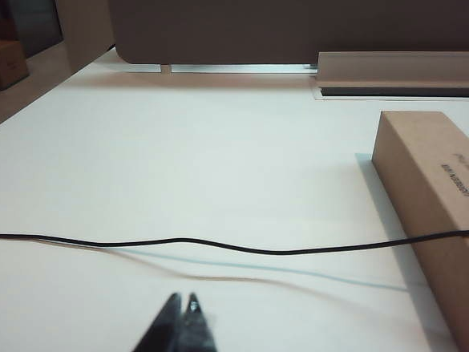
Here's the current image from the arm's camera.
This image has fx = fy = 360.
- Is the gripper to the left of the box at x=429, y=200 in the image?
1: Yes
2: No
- 1
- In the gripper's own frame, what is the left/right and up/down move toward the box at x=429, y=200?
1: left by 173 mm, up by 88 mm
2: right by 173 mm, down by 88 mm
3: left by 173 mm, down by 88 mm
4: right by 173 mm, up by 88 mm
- 2
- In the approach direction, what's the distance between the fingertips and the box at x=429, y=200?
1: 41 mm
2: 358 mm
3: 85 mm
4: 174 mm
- 4
